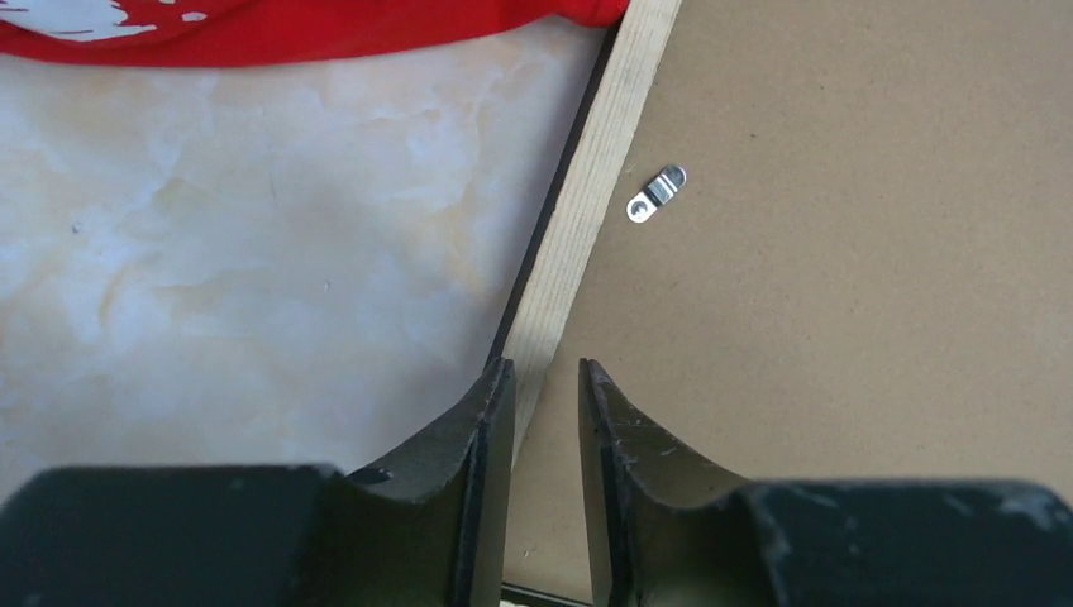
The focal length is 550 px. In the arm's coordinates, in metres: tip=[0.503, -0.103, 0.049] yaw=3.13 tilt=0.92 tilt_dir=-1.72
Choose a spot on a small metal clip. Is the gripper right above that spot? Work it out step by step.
Small metal clip: at (668, 182)
Spot straight below the gripper: (536, 369)
Offset right in the image ≈ 0.045 m
Offset up in the image ≈ 0.062 m
Image right, in the arm's axes = (cos(yaw), sin(yaw)) = (cos(3.13), sin(3.13)) = (-1.000, 0.012)
Image up, in the arm's axes = (-sin(yaw), cos(yaw)) = (-0.012, -1.000)
Move = offset right * image right + offset up * image up = 0.045 * (-1.000, 0.012) + 0.062 * (-0.012, -1.000) = (-0.046, -0.061) m
Target = tip + move = (0.503, -0.103) + (-0.046, -0.061) = (0.457, -0.164) m
Length of the move = sqrt((-0.046)^2 + (-0.061)^2) = 0.076 m
Lined up (within 0.02 m)? 0.076 >= 0.02, so no
